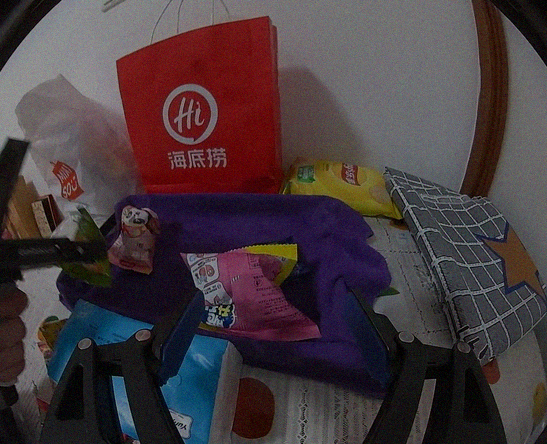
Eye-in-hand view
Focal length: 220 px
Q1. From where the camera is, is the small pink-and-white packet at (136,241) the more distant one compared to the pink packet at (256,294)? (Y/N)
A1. Y

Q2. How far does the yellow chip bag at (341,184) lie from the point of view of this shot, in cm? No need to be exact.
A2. About 31 centimeters

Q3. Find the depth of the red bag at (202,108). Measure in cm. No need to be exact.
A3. About 24 centimeters

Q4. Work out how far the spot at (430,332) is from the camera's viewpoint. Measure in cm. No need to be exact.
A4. About 15 centimeters

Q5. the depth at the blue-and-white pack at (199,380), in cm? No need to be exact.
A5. About 9 centimeters

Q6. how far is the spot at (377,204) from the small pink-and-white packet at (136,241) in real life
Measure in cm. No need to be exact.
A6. About 33 centimeters

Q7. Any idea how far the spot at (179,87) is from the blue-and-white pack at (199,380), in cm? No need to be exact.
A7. About 30 centimeters

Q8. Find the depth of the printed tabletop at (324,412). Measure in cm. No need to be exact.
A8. About 12 centimeters

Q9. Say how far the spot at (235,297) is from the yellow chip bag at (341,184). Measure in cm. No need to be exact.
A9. About 24 centimeters

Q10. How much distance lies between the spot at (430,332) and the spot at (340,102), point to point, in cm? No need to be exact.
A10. About 37 centimeters

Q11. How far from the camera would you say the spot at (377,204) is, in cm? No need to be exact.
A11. About 30 centimeters

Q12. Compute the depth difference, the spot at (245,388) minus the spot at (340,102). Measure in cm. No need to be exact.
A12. About -20 centimeters

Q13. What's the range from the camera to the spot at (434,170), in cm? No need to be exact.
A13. About 38 centimeters

